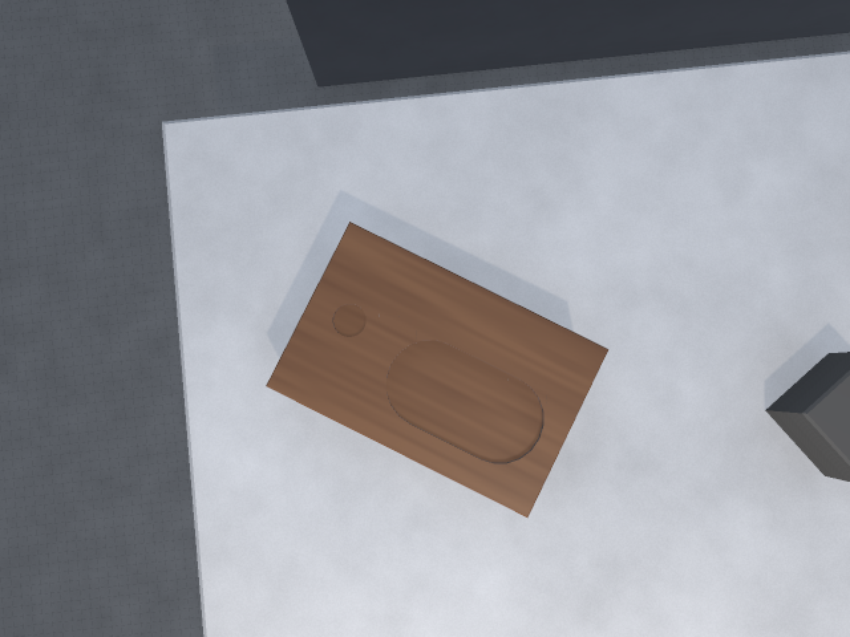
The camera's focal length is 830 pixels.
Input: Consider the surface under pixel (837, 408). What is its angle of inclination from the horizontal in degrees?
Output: 0
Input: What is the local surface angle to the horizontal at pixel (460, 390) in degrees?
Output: 0
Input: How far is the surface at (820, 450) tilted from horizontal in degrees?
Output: 90
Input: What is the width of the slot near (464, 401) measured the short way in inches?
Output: 1.3
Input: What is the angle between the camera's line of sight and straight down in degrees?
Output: 4
